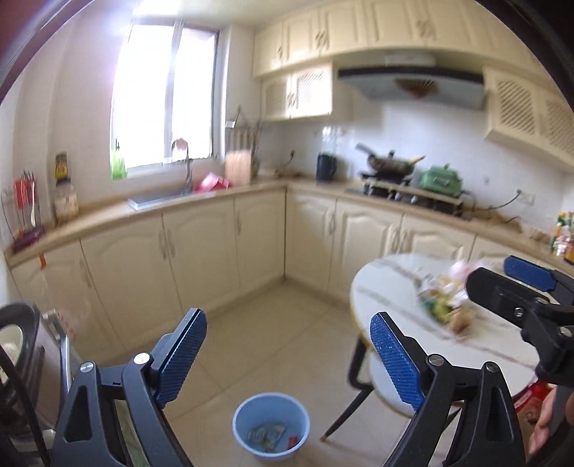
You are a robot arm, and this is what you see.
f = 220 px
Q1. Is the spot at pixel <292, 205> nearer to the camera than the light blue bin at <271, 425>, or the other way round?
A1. light blue bin at <271, 425>

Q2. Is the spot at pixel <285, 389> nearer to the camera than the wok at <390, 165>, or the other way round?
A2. spot at pixel <285, 389>

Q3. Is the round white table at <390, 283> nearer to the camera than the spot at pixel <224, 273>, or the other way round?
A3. round white table at <390, 283>

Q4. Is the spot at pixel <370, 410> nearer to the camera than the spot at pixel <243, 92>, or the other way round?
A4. spot at pixel <370, 410>

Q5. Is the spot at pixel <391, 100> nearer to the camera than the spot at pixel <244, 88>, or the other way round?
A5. spot at pixel <391, 100>

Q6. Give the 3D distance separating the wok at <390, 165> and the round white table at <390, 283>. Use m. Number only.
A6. 0.99

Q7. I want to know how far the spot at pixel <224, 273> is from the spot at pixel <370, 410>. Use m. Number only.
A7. 1.18

